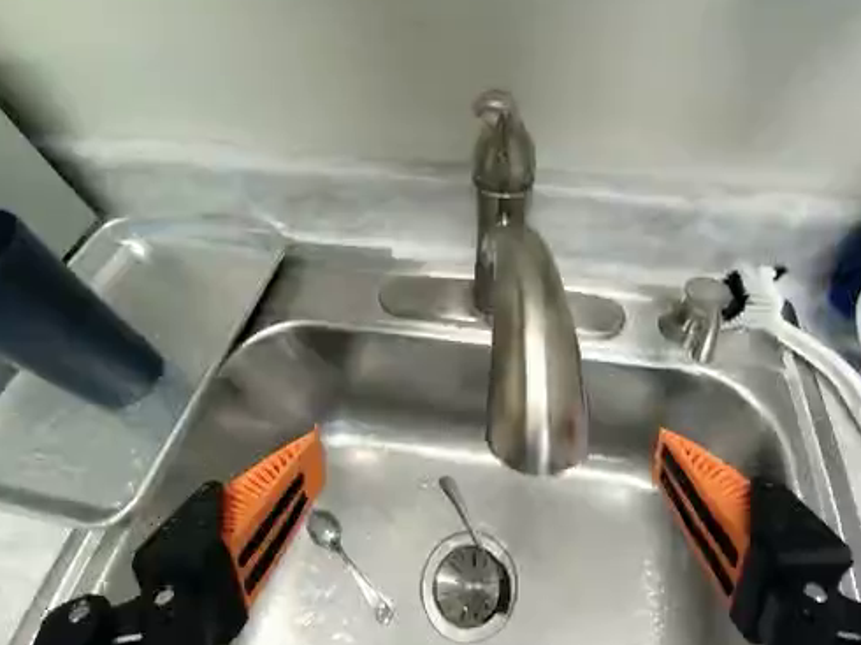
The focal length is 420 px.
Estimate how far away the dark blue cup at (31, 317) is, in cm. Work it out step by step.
Actual span: about 8.1 cm
Edges: (10, 359), (60, 262)
Span in the image = sqrt((60 - 10)^2 + (359 - 262)^2) = 109 px
Distance = focal length * actual span / span in the image = 420 * 8.1 / 109 = 31.2 cm
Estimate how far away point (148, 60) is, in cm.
39.0
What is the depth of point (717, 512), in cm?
13.0
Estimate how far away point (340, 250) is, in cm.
50.1
